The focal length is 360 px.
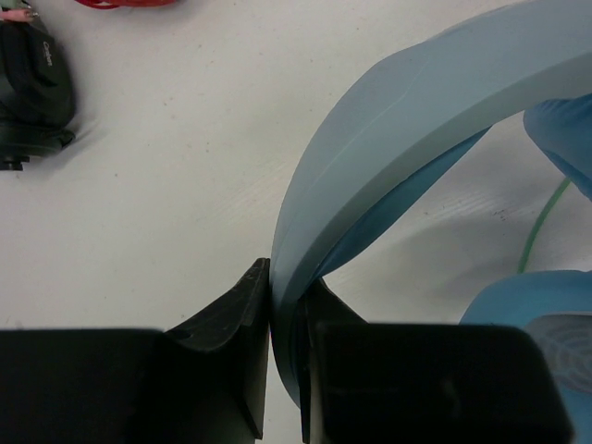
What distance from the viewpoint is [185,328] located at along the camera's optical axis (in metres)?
0.078

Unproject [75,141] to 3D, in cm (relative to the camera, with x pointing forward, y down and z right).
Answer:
(35.5, -8.5, -22.2)

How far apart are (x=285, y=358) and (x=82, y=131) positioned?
0.345 metres

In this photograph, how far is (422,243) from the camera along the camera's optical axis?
293 mm

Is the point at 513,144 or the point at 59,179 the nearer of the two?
the point at 513,144

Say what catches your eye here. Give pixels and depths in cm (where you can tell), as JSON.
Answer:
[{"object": "cup", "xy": [541, 319], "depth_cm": 17.0}, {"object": "pale-green cable", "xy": [541, 222]}, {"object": "smooth headband", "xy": [399, 120], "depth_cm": 7.9}]

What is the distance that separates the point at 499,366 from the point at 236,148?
30.6 cm

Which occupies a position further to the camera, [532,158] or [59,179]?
[59,179]

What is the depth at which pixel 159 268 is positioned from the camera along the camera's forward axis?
35.6 cm

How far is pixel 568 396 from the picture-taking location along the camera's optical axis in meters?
0.147

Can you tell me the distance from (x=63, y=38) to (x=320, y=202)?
15.03 inches

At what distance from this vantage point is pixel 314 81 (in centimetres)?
29.3

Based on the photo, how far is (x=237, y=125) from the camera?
314 millimetres

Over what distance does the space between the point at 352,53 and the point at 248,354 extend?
0.880 ft

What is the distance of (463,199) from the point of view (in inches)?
11.03

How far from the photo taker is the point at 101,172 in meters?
0.354

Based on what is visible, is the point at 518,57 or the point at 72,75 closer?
the point at 518,57

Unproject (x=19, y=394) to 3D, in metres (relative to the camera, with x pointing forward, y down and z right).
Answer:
(0.030, 0.014, -0.024)
